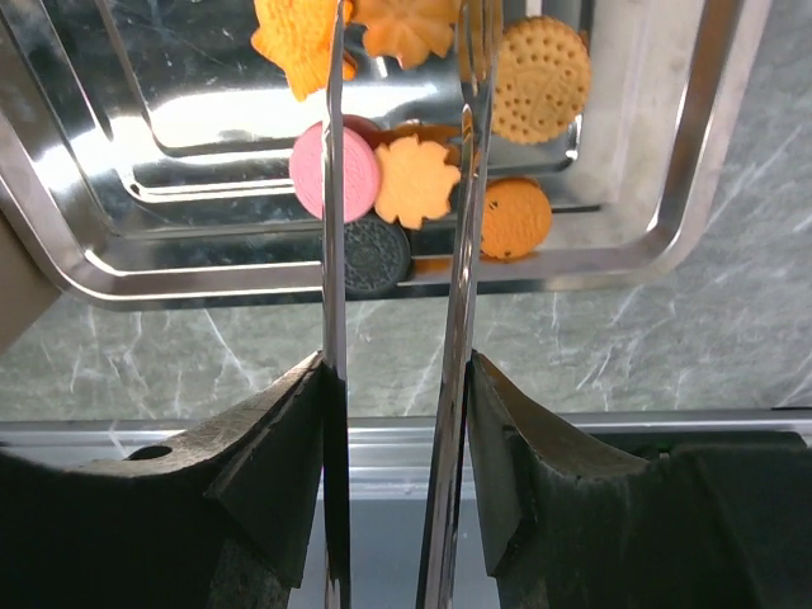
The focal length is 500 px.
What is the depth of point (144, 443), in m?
0.378
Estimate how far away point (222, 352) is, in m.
0.320
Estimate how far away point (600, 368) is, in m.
0.320
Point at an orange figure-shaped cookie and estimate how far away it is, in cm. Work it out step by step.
Pixel: (294, 34)
Endpoints: (252, 44), (329, 52)
Size in the image = sqrt((329 - 252)**2 + (52 - 44)**2) = 77 px
True size ~ 3.1 cm
Distance from the camera = focal length * true size / size in the image = 500 * 3.1 / 77 = 20.1 cm
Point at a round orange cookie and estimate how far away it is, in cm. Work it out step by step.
Pixel: (517, 218)
Endpoints: (514, 257), (519, 177)
Size in the image = sqrt((519 - 514)**2 + (257 - 177)**2) = 80 px
True size ~ 4.2 cm
Distance from the camera = focal length * true size / size in the image = 500 * 4.2 / 80 = 26.2 cm
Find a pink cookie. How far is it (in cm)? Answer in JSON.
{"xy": [362, 171], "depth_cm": 22.4}
